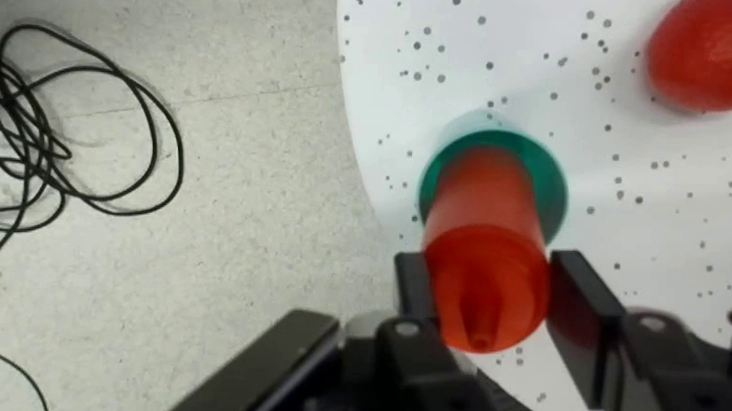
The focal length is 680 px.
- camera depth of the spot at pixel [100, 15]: 843 millimeters
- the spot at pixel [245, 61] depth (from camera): 837 millimeters
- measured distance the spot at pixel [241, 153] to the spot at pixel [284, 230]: 114 millimeters
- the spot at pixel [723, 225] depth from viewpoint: 276 millimeters
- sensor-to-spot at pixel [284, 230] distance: 893 millimeters
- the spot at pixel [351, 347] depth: 128 millimeters
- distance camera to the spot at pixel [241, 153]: 870 millimeters
